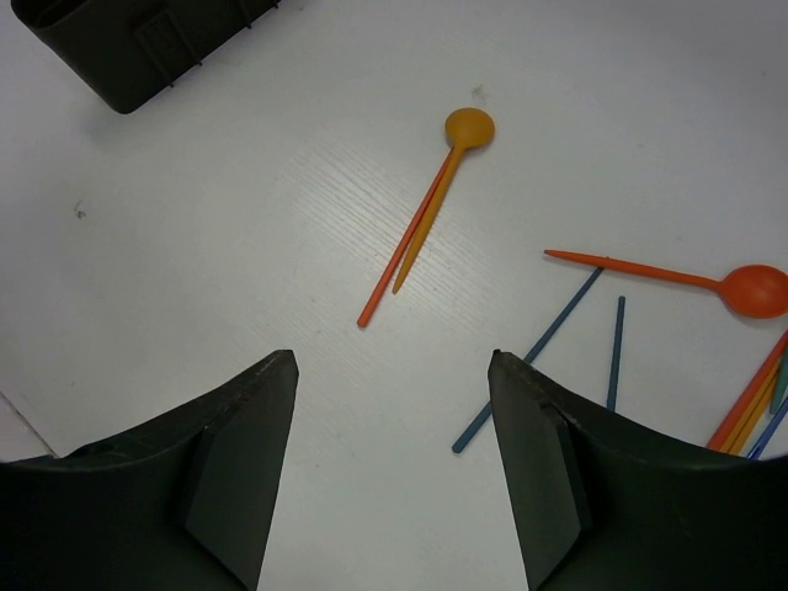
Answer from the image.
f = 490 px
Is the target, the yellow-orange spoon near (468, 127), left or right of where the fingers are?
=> Right.
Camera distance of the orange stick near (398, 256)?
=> Somewhere near 376 mm.
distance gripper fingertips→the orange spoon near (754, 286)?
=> Looks like 325 mm.
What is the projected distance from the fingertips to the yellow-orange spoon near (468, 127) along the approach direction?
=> About 285 mm.
